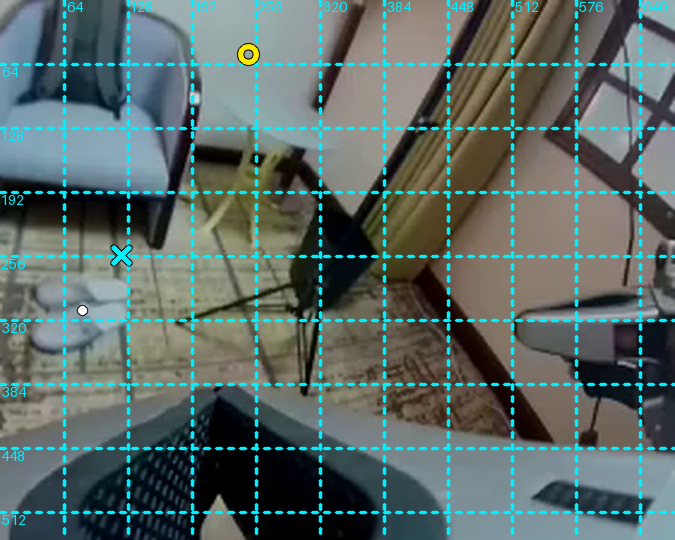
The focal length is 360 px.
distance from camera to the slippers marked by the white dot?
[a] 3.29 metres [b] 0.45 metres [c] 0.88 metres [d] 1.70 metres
c
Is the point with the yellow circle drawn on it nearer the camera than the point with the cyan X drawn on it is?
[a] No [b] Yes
a
